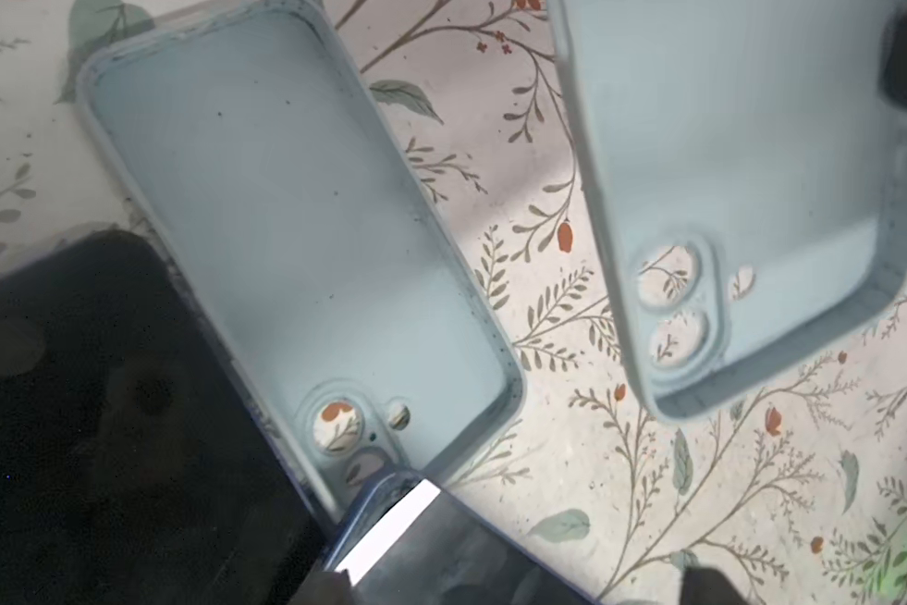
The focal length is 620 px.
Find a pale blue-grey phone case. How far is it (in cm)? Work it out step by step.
Location: (232, 117)
Opposite edges: (200, 307), (414, 178)
Size in pixels = √((414 − 200)² + (307 − 178)²) = 250 px
Real size ≈ 7.3 cm
Distance = focal length × real size / size in pixels = 620 × 7.3 / 250 = 18.1 cm
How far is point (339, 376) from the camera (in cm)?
18.6
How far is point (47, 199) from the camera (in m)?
0.159
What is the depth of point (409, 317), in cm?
19.9
